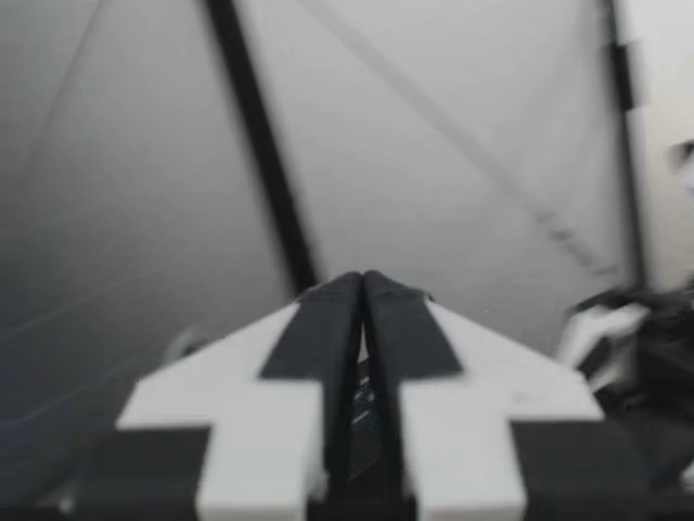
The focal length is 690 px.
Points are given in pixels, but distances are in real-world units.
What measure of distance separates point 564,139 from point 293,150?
1.344 feet

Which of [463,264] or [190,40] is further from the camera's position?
[463,264]

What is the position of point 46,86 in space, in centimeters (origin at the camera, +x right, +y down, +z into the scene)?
(-17.1, -9.1, 36.7)

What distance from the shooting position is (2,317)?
0.362 m

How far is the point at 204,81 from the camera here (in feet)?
1.446

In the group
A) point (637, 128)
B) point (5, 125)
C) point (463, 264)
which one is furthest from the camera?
point (637, 128)

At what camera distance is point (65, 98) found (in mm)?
375

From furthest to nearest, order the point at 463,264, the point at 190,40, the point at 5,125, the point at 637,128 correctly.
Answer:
1. the point at 637,128
2. the point at 463,264
3. the point at 190,40
4. the point at 5,125

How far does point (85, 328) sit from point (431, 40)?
0.379 metres

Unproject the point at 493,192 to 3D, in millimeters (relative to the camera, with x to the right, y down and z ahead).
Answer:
(125, -64, 695)

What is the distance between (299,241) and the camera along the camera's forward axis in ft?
1.675

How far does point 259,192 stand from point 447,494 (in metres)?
0.440

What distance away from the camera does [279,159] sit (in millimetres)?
491

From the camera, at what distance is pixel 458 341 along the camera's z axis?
80 mm

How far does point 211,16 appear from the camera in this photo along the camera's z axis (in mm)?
438

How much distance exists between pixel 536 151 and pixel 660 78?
0.838ft

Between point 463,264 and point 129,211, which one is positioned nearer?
point 129,211

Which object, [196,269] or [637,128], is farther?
[637,128]

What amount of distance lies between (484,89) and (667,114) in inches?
13.89

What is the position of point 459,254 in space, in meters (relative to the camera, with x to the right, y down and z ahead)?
(0.086, -0.002, 0.660)

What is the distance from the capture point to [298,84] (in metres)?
0.499

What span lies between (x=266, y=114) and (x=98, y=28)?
0.126 m

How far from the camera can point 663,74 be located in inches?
34.41
